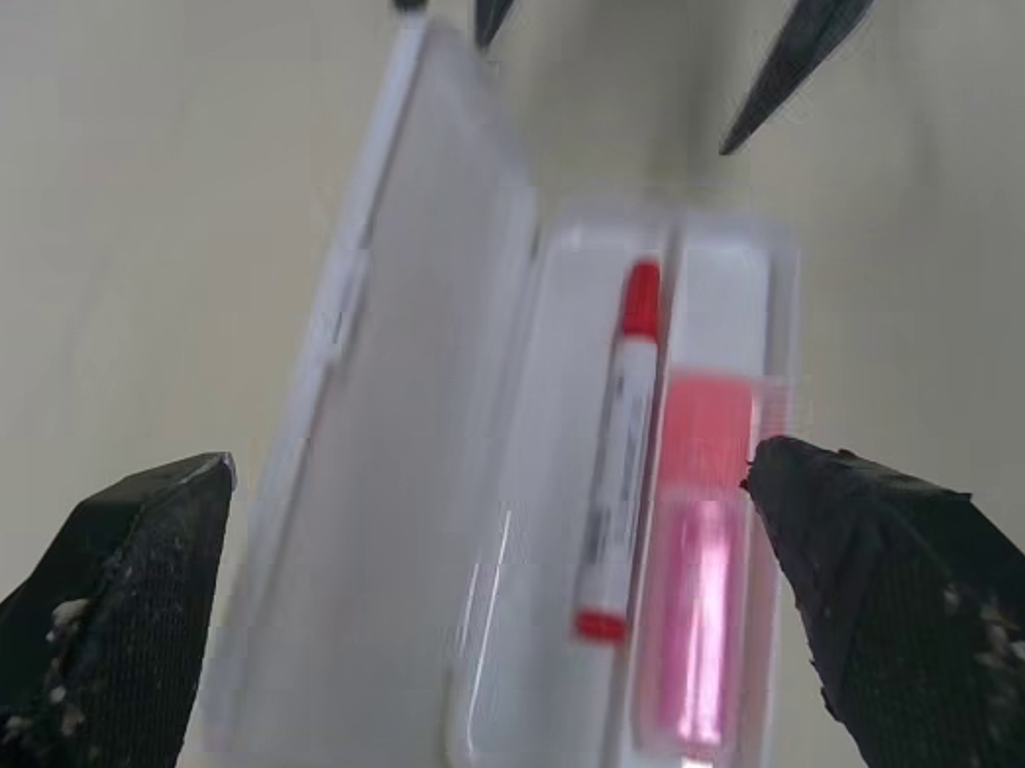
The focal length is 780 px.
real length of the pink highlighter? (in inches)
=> 4.2 inches
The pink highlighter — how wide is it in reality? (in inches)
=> 1.0 inches
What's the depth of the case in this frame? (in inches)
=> 9.2 inches
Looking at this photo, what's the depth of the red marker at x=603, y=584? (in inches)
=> 8.8 inches
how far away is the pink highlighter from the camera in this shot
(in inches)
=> 8.5 inches
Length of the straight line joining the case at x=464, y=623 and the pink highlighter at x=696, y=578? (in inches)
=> 2.7 inches
